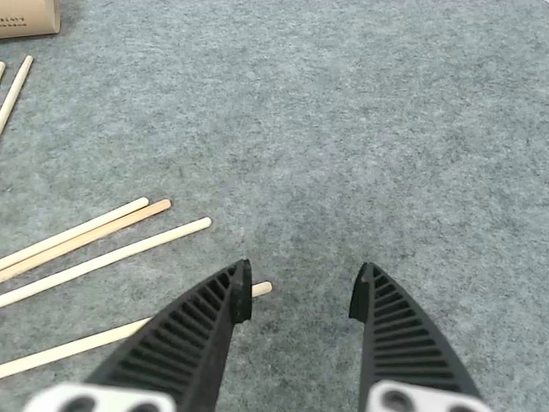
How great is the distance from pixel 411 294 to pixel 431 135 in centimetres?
10.6

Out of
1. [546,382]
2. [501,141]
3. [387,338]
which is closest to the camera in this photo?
[387,338]

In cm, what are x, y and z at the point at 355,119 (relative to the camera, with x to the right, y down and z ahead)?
(5.2, -5.5, 25.0)

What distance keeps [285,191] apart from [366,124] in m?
0.072

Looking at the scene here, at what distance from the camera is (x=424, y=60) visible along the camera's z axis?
281mm

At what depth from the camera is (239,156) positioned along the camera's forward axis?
0.232 m

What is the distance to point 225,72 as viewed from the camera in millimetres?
272

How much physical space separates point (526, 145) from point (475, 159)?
3.5 centimetres

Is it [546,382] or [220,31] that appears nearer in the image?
[546,382]

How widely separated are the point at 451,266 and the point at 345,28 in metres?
0.199

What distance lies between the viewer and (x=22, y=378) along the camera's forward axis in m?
0.166

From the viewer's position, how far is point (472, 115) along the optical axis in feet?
0.825

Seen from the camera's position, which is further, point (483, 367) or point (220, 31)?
point (220, 31)

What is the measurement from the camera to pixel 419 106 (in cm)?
25.6

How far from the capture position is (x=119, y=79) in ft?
0.877

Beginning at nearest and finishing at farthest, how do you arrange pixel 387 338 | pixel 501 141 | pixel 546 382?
pixel 387 338 → pixel 546 382 → pixel 501 141

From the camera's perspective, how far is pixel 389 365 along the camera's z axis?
91 millimetres

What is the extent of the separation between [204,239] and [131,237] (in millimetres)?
37

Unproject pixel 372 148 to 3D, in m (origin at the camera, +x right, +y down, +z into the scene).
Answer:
(0.059, -0.035, 0.237)

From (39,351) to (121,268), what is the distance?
0.158ft

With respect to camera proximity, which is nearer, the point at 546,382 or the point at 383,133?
the point at 546,382

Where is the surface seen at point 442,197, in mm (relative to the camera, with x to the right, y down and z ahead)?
(92, -5, 218)

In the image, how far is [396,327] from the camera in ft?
0.342
